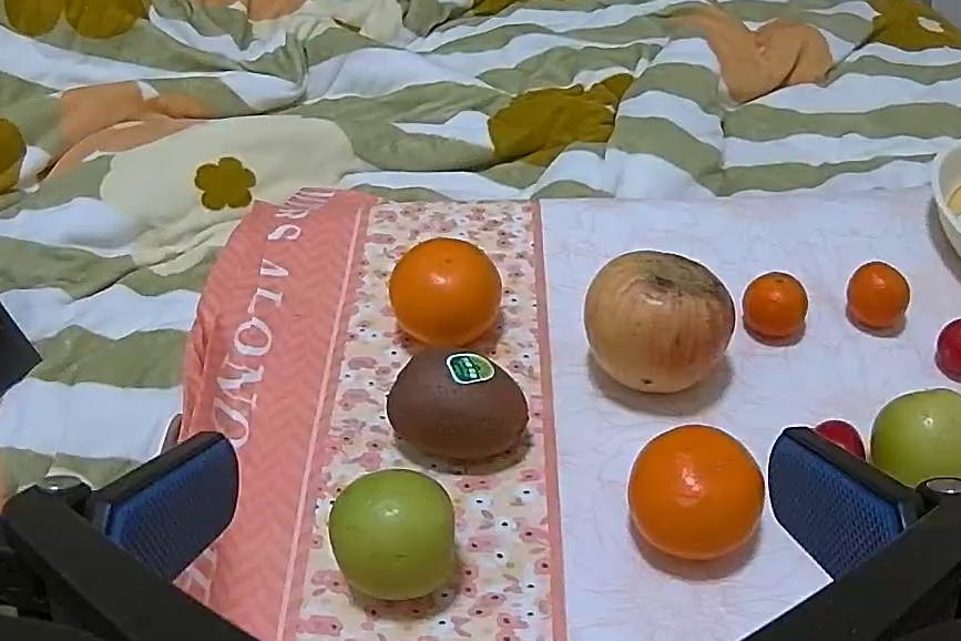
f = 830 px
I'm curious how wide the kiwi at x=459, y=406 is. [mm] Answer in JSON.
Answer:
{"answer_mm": 62}
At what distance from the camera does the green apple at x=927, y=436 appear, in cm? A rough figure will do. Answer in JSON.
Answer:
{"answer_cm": 32}
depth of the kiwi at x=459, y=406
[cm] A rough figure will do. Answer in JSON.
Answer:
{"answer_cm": 36}
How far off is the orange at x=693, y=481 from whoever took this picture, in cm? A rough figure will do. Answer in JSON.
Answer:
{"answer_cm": 32}
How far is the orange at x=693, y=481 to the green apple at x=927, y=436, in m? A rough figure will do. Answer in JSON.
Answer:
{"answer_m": 0.11}
